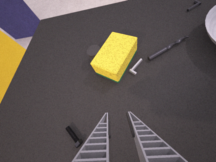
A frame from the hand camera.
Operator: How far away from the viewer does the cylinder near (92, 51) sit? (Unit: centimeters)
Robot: 21.3 centimeters
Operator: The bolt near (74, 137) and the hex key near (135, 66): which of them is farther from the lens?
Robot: the hex key
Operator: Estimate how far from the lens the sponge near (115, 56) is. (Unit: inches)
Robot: 7.2 inches
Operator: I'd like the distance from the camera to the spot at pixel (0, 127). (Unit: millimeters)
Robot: 219 millimeters
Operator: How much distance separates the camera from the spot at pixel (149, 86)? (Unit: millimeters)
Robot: 186 millimeters
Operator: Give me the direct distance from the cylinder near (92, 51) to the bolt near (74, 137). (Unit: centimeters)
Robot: 16.1 centimeters
